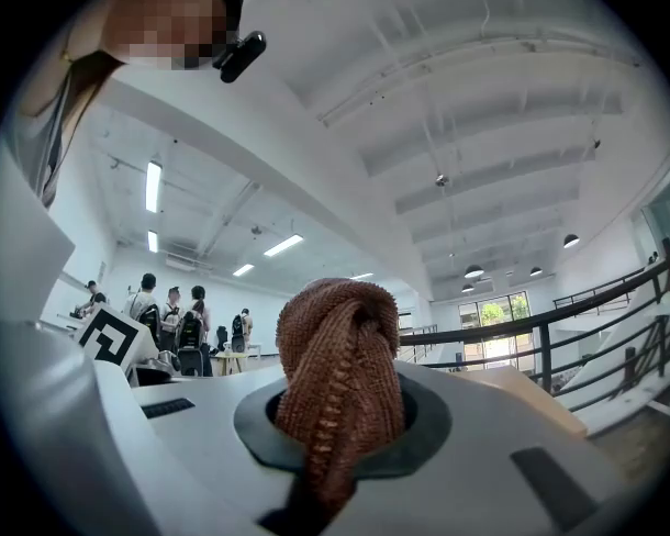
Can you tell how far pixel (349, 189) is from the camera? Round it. 213 cm
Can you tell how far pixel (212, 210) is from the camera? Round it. 346 cm
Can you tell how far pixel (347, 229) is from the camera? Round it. 197 cm
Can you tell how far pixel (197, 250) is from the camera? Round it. 496 cm
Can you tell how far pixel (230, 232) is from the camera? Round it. 438 cm
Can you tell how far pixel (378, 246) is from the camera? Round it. 255 cm
